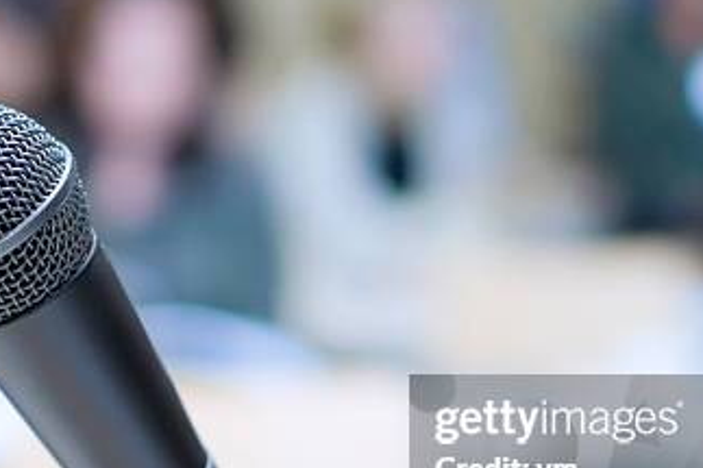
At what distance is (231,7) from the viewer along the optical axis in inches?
80.2

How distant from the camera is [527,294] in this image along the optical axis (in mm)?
2257

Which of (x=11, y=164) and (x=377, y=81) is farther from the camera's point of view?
(x=377, y=81)

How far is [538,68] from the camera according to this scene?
4.56m

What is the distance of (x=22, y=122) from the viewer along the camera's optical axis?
1.20ft

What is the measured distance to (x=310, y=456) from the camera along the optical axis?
1.23 m

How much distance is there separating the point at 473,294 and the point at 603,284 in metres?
0.18

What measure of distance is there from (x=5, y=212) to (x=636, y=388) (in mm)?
272

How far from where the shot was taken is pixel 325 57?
151 inches

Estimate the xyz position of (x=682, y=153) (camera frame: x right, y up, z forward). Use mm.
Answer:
(690, 167, 3489)

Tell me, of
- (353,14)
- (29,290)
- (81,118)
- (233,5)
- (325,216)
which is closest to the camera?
(29,290)

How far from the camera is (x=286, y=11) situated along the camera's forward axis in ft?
14.6

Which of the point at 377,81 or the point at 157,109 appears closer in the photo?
the point at 157,109

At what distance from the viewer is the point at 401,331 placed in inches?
122

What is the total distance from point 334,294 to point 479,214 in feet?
2.26

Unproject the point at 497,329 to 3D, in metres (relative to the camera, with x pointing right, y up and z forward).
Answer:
(0.20, -0.13, 2.23)

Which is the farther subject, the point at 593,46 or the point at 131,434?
the point at 593,46

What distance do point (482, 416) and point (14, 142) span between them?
0.75 ft

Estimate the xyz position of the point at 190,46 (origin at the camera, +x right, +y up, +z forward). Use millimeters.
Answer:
(-175, 204, 1803)

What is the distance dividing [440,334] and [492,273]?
0.12 meters

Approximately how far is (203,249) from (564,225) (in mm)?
2149

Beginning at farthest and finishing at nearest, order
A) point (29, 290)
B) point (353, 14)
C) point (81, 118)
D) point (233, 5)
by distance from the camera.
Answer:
1. point (353, 14)
2. point (233, 5)
3. point (81, 118)
4. point (29, 290)

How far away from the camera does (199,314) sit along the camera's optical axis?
1798 millimetres
